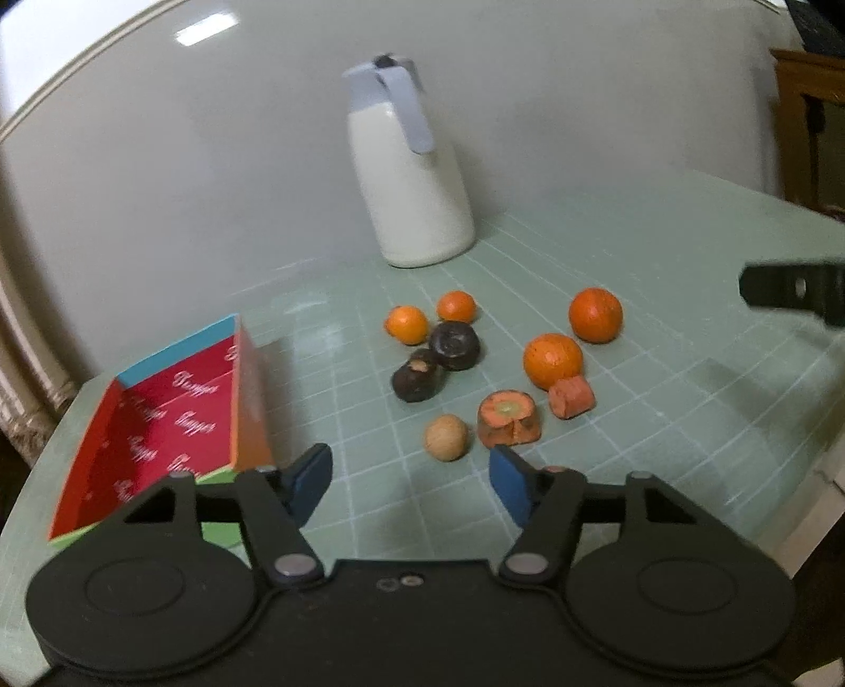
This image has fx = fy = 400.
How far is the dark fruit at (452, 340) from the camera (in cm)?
30.9
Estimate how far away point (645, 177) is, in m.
0.62
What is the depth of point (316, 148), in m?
0.52
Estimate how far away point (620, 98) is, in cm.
54.9
